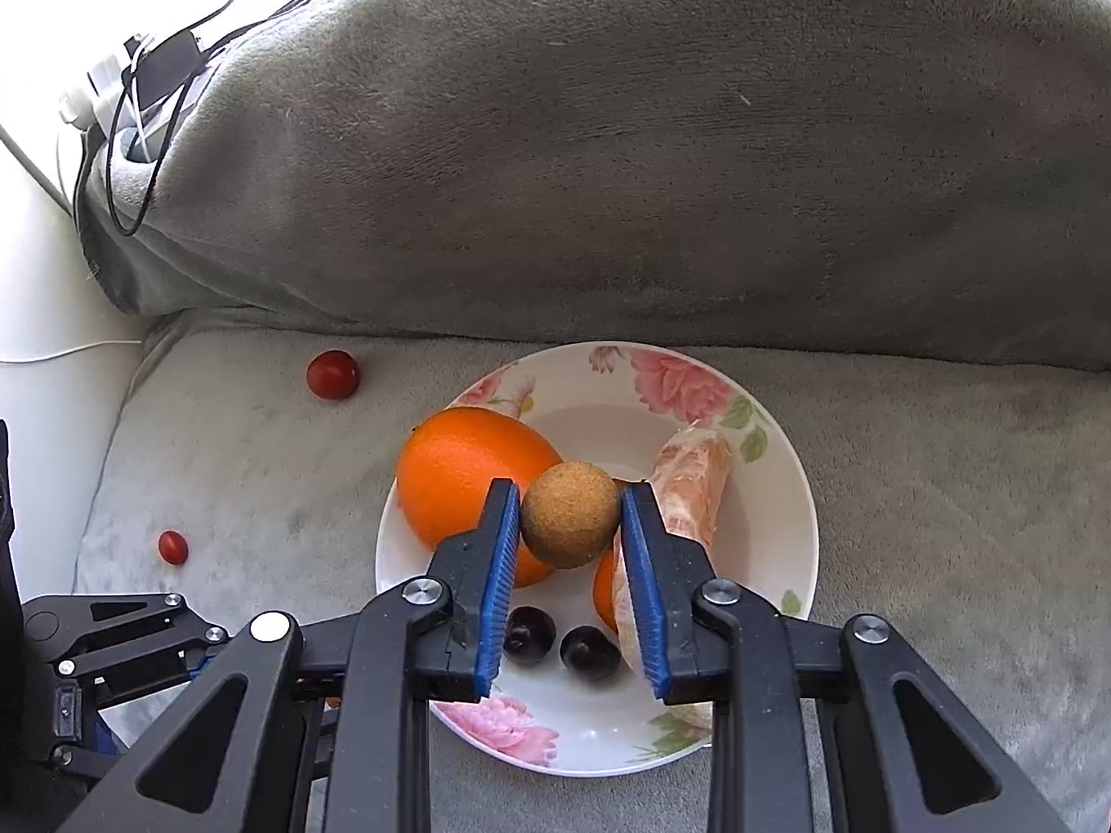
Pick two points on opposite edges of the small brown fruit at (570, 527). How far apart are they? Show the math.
Real size ≈ 2.6 cm
Opposite edges: (570, 461), (570, 568)
Size in pixels = 568 - 461 = 107 px
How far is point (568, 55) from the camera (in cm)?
12.3
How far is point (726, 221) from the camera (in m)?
0.167
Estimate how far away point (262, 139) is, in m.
0.163
